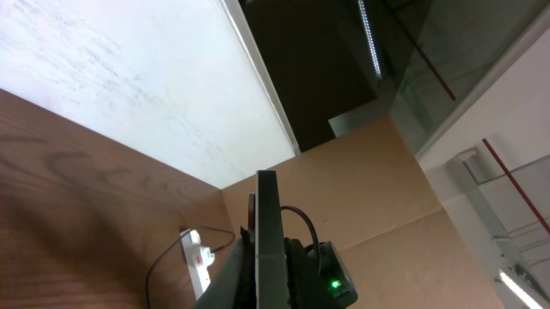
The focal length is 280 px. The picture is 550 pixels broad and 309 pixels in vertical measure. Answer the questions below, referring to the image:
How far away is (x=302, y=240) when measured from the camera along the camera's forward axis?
3.365 feet

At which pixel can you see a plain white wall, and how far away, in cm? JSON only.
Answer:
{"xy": [129, 77], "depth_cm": 49.4}

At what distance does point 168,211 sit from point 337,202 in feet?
1.992

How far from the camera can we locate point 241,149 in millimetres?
948

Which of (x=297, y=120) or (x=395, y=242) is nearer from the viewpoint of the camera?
(x=395, y=242)

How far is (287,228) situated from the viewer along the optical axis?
3.437 feet

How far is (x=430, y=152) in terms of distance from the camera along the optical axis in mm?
2518

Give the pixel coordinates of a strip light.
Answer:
(369, 39)

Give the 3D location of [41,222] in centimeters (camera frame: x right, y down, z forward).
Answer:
(-33.4, 9.6, 39.1)

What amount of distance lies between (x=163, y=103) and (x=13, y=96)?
234mm

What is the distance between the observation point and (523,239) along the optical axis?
8.506ft

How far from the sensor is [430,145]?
2371 mm

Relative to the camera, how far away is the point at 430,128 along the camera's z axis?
7.389ft

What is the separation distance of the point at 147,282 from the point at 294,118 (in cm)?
77.0

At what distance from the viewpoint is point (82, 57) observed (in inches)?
16.70

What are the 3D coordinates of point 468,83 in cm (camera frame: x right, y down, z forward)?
(106.0, -39.4, 153.0)

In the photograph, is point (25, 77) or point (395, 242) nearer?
point (25, 77)

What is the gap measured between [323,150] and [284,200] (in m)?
0.257

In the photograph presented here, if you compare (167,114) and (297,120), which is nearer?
(167,114)
